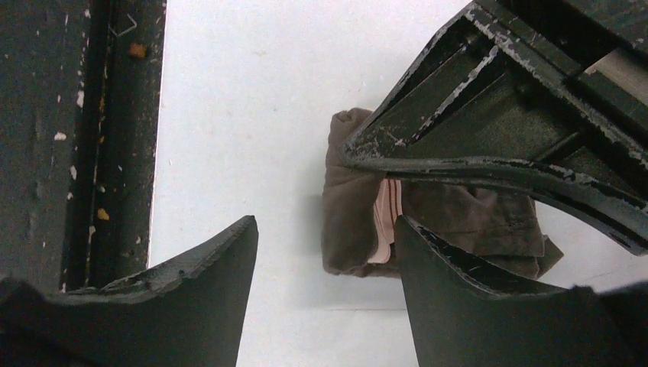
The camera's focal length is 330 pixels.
From where this photo was taken, how far away is the underwear at pixel (347, 199)? No need to be exact. 15 cm.
From where this photo was taken, how far away is the spot at pixel (546, 261)? No need to be exact. 23 cm.
From where this photo was taken, how far away is the spot at pixel (366, 89)? No need to be exact. 21 cm.
From where this photo was taken, how far away is the spot at pixel (621, 151)? No need to be exact. 9 cm.
From where this photo was taken, how far away is the spot at pixel (528, 289)? No need to be exact. 7 cm.
From where this photo was taken, how far away is the spot at pixel (163, 224)? No need to be exact. 17 cm.
